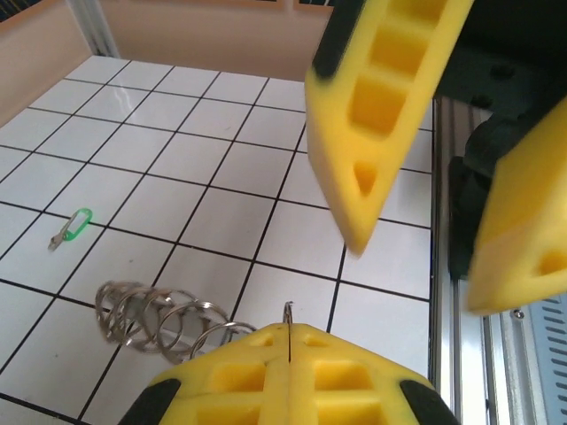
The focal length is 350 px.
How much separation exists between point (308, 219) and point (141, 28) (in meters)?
0.593

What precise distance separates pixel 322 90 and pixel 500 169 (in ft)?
0.206

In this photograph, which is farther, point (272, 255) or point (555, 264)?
point (272, 255)

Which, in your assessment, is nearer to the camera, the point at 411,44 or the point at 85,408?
the point at 411,44

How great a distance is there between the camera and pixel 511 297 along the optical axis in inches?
2.59

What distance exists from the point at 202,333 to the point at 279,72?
55.7 centimetres

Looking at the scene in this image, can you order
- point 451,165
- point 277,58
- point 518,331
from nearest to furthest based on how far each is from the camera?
1. point 518,331
2. point 451,165
3. point 277,58

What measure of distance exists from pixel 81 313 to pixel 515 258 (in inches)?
16.35

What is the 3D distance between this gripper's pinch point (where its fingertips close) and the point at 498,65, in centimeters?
10.4

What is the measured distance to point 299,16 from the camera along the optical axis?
62.9cm

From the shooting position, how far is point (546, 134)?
0.079 m

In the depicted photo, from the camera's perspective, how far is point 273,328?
0.285 feet

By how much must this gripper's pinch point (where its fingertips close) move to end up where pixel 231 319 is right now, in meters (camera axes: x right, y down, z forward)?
(-0.054, 0.076, 0.273)

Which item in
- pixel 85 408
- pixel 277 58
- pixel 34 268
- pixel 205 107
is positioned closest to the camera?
pixel 85 408

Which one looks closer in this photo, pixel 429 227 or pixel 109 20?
pixel 429 227

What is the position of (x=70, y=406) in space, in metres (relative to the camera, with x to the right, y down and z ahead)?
(-0.194, 0.176, 0.318)

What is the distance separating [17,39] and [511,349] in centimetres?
87.2

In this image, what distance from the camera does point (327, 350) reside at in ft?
0.247

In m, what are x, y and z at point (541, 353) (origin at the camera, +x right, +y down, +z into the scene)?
(0.251, 0.135, 0.335)

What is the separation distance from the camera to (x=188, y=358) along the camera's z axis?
340mm

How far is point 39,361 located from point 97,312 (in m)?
0.066

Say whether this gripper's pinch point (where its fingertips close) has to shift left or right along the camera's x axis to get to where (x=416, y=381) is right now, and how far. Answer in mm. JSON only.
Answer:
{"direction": "right", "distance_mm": 23}

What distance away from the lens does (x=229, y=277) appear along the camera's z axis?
398mm

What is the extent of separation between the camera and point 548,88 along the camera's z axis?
0.104 meters

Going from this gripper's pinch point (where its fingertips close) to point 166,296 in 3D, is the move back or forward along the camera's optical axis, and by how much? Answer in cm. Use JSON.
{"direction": "forward", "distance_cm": 27.3}

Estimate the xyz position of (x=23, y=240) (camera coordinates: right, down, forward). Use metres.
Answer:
(-0.326, 0.033, 0.438)

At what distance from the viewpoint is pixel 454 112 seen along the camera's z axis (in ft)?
1.900
